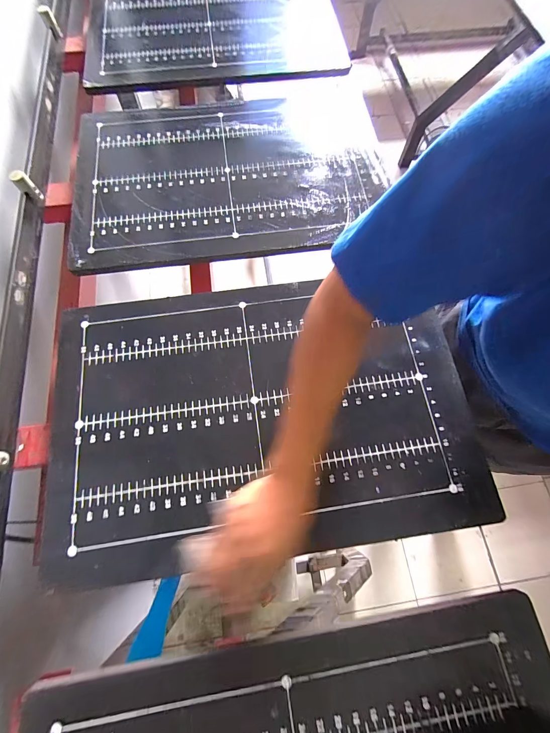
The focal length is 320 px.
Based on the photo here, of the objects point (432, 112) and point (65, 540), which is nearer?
point (65, 540)

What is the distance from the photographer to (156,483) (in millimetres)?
430

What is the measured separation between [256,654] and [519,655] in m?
0.313

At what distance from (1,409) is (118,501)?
0.740 feet

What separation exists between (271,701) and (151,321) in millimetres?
510

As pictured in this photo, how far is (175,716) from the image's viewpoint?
353 millimetres

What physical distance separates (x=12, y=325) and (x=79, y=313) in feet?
0.323

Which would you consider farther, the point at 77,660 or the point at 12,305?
the point at 77,660

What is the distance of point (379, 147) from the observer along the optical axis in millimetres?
2212

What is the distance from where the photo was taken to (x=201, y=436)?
0.451 m

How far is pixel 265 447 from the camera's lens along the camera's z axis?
1.464 ft

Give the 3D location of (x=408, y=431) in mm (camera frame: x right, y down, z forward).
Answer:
(191, 93, 457)

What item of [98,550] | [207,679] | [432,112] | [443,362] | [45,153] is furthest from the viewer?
[432,112]

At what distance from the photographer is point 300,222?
1.924ft

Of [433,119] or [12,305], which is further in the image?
[433,119]

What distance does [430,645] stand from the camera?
37.9 centimetres

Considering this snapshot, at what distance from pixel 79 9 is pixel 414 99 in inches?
83.77

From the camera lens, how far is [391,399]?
47.2 centimetres

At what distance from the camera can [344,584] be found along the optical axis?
2.685 ft

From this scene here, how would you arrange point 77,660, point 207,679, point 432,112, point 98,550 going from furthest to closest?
point 432,112 → point 77,660 → point 98,550 → point 207,679

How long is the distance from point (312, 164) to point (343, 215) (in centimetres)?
13.7

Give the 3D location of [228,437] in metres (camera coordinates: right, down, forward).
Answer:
(-0.065, 0.099, 0.450)

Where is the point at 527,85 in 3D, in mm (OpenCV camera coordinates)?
(132, -147, 168)
